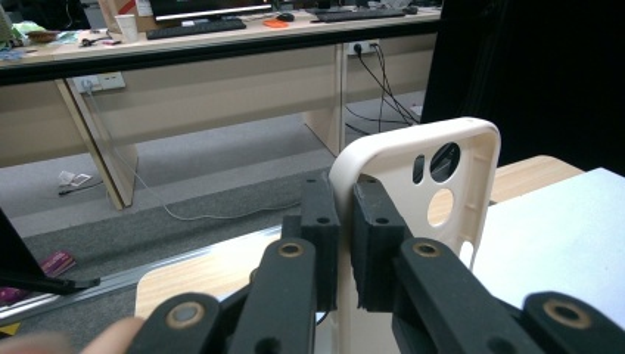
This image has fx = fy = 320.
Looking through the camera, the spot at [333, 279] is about 0.09 m away.
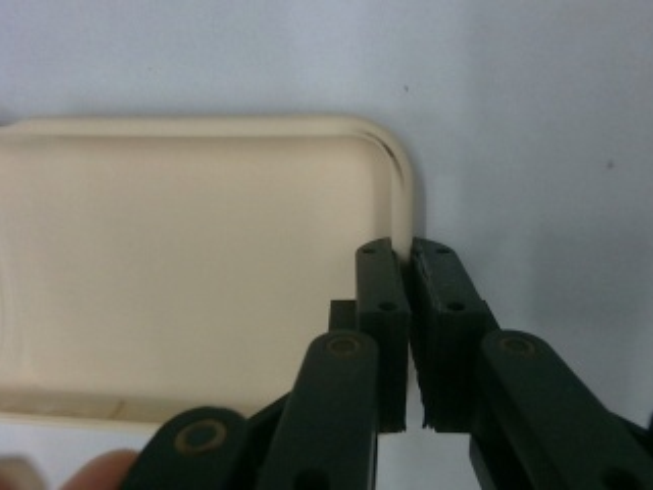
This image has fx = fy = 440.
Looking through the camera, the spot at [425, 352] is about 0.08 m away.
